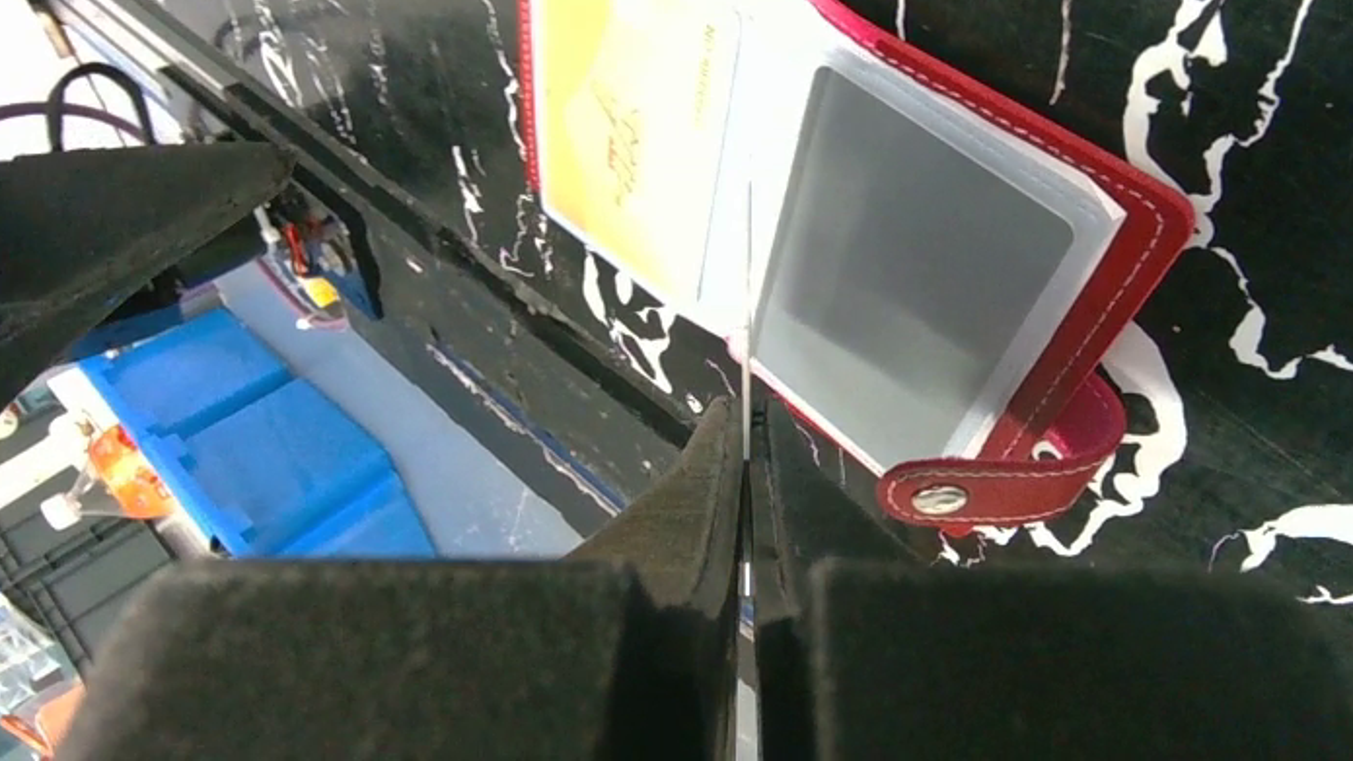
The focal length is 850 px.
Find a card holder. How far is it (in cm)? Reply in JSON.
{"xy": [919, 250], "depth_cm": 15.8}
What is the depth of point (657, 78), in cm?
17.6
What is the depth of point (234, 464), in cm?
59.2
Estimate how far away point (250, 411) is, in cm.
63.7
